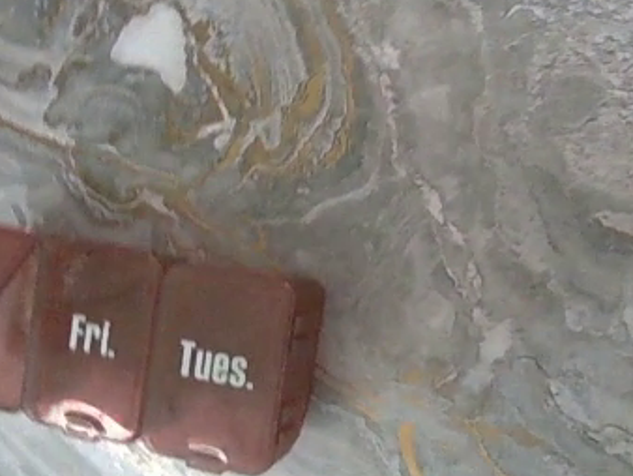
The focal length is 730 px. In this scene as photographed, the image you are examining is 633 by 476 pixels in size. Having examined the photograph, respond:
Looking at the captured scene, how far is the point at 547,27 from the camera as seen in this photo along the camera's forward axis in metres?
0.147

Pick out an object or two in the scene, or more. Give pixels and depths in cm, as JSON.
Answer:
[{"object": "container strip", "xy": [83, 342], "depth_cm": 15.6}]

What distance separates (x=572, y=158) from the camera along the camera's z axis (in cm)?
14.5

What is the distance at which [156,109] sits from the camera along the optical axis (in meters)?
0.178

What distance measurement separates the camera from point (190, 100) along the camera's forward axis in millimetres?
175

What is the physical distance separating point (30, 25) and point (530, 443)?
0.510ft

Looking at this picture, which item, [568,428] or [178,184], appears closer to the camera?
[568,428]

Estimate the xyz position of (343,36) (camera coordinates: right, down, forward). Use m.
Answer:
(0.006, -0.045, 0.163)

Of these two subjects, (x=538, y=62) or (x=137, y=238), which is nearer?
(x=538, y=62)

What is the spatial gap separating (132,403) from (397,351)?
5.5cm

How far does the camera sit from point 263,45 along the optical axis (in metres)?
0.169

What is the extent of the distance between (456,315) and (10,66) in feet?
0.419

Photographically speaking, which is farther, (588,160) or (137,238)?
(137,238)

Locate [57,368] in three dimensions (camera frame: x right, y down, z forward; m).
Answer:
(-0.053, 0.027, 0.158)

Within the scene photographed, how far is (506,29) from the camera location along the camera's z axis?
0.493 feet

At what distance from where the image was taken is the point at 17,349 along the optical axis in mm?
156

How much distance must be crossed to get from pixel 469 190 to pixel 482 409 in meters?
0.046

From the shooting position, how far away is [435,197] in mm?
155
